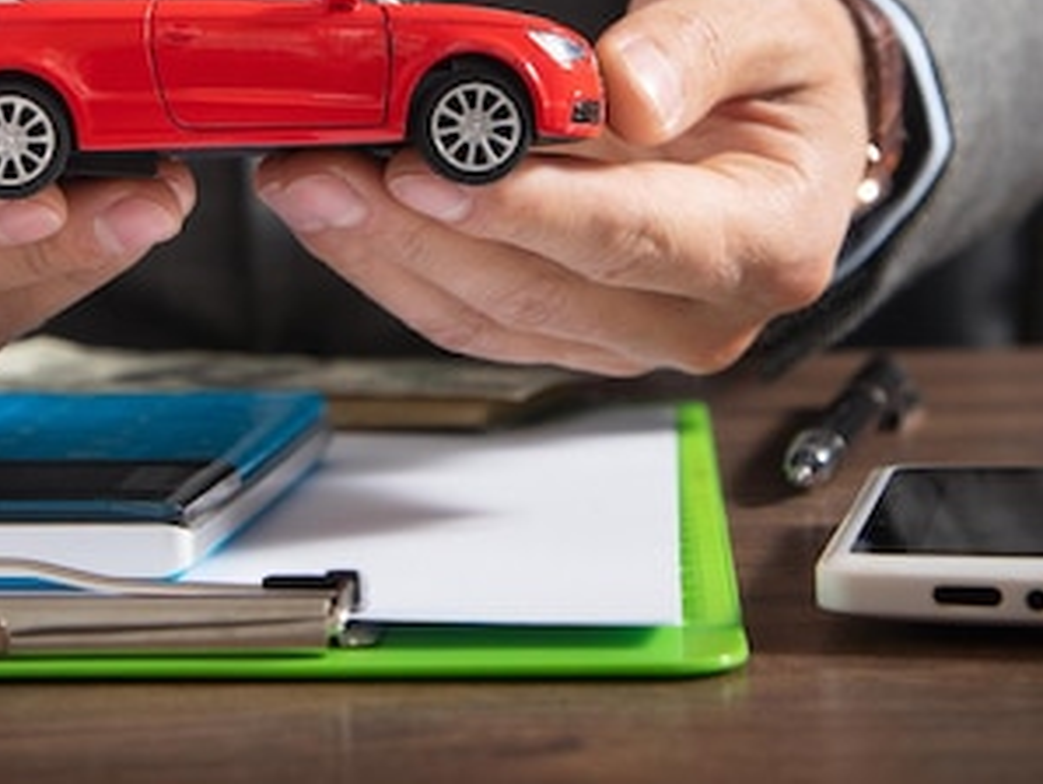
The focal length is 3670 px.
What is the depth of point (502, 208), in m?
0.585
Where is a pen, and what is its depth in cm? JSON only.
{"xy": [848, 421], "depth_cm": 70.3}
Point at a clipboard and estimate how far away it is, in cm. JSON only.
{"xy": [369, 656], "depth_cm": 53.7}
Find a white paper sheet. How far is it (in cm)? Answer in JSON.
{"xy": [348, 512], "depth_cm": 63.6}
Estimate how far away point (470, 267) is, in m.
0.614
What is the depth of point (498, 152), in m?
0.579
